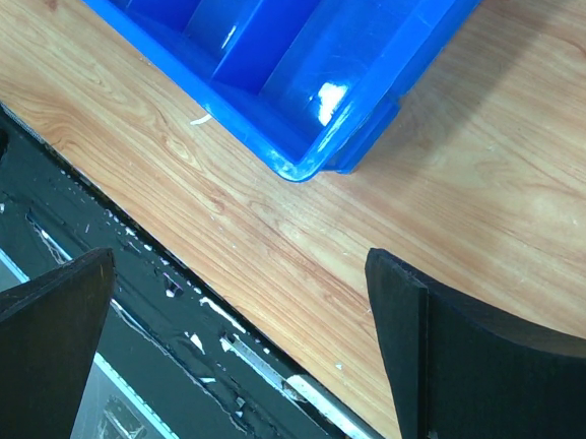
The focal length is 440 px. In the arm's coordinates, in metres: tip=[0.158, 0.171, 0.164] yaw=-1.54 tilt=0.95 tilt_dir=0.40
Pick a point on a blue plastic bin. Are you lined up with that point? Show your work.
Blue plastic bin: pixel (297, 40)
Where the gripper would land if lowered straight down: (351, 228)
Error right in the picture ≈ -0.034 m
Error up in the picture ≈ 0.125 m
Picture right, in the arm's axes = (cos(yaw), sin(yaw)) = (cos(-1.54), sin(-1.54)) = (0.031, -1.000)
Picture up, in the arm's axes = (-sin(yaw), cos(yaw)) = (1.000, 0.031)
Move = error right × picture right + error up × picture up = -0.034 × (0.031, -1.000) + 0.125 × (1.000, 0.031) = (0.124, 0.038) m
Target = tip + move = (0.158, 0.171) + (0.124, 0.038) = (0.282, 0.209) m
Distance to move = √(0.124² + 0.038²) = 0.130 m
Lined up (within 0.02 m)? 0.130 ≥ 0.02, so no
